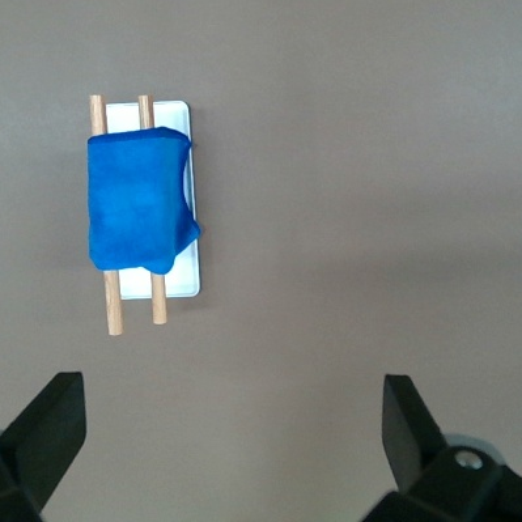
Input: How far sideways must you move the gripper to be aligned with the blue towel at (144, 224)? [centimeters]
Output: Left 11 centimeters
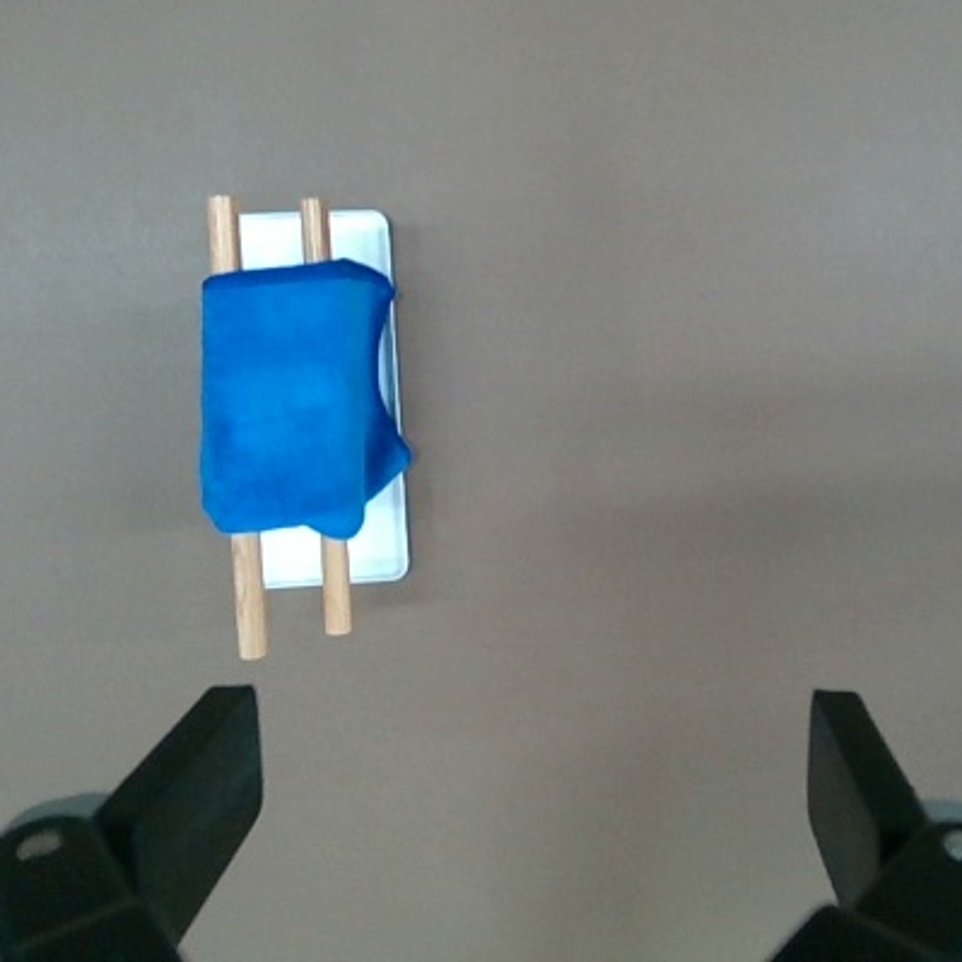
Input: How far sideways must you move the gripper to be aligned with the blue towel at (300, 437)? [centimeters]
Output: Left 14 centimeters
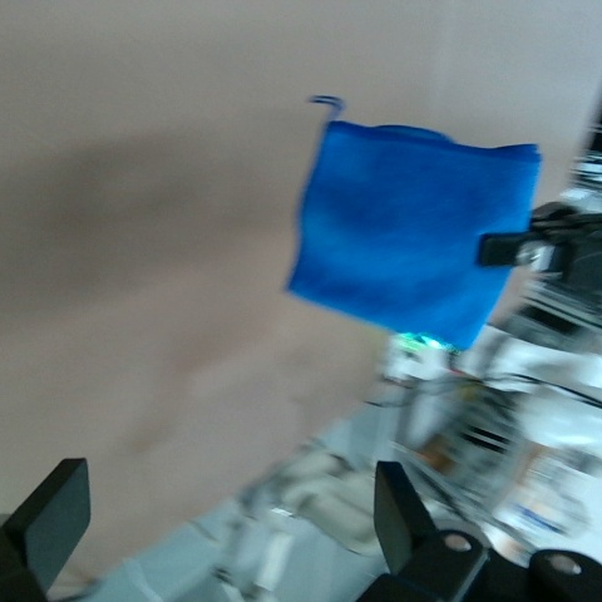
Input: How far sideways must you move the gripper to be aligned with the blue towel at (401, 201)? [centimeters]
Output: Right 12 centimeters
